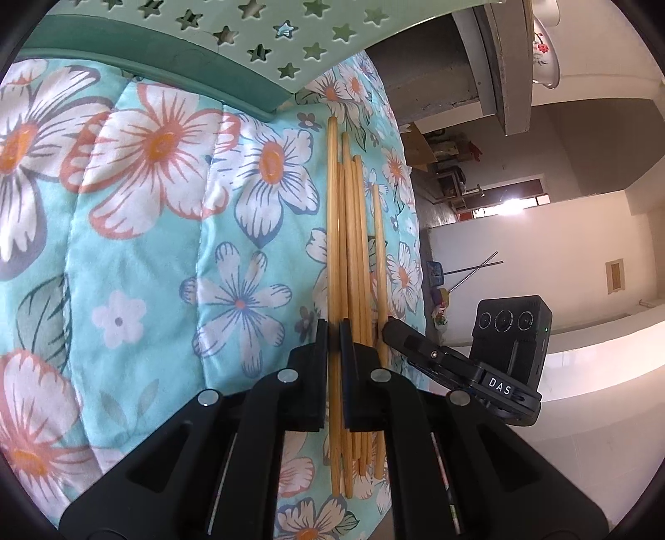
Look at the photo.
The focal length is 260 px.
Query: Which is farther out, the spot at pixel [301, 160] or the spot at pixel [519, 292]? Answer in a sentence.
Result: For the spot at pixel [301, 160] versus the spot at pixel [519, 292], the deeper object is the spot at pixel [519, 292].
Query: Which is farther out, the spot at pixel [411, 221] or the spot at pixel [272, 185]? Answer in a sentence.
Result: For the spot at pixel [411, 221] versus the spot at pixel [272, 185], the deeper object is the spot at pixel [411, 221].
Query: Which is farther out, the spot at pixel [326, 447] or the spot at pixel [392, 272]? Answer in a sentence.
Result: For the spot at pixel [326, 447] versus the spot at pixel [392, 272], the deeper object is the spot at pixel [392, 272].
